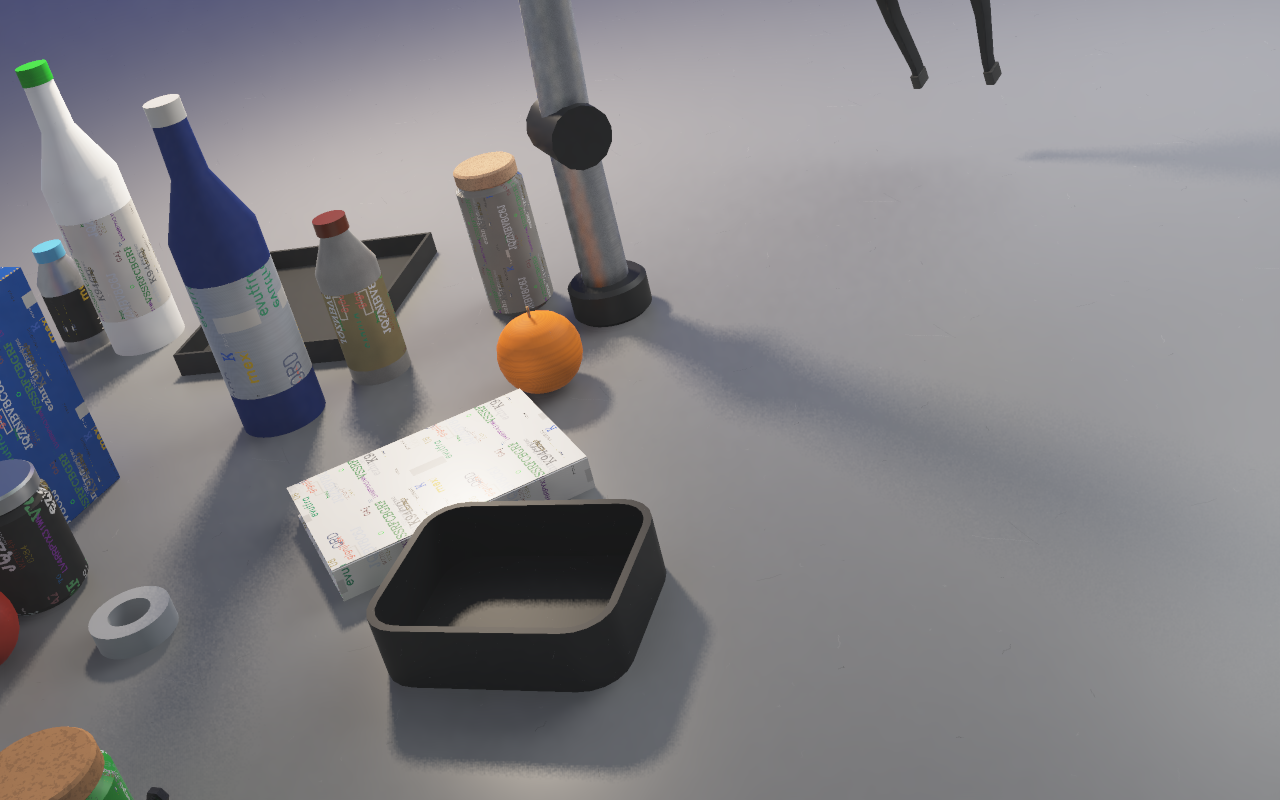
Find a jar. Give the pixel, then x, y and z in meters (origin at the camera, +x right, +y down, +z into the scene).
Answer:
[503,233], at (-0.126, -0.154, 1.346)

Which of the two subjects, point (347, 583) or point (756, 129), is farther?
point (756, 129)

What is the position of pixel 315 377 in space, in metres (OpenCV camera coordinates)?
(-0.291, -0.020, 1.309)

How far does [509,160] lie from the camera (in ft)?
4.39

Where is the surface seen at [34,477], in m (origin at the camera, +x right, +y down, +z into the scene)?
(-0.458, 0.059, 1.103)

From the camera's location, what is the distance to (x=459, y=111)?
1.98 metres

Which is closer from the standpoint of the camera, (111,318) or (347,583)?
(347,583)

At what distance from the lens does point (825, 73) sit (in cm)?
179.5

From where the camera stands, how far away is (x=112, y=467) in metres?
1.28

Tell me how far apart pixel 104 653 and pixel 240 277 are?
1.096 feet

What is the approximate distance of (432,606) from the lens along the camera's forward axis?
3.338ft

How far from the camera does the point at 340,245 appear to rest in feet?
4.20

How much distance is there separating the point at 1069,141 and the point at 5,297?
39.42 inches

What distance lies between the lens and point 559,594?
1.00 meters

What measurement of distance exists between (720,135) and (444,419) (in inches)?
23.82

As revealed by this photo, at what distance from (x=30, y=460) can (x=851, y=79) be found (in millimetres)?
1036

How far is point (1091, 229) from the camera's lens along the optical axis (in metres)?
1.29

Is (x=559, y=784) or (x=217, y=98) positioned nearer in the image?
(x=559, y=784)
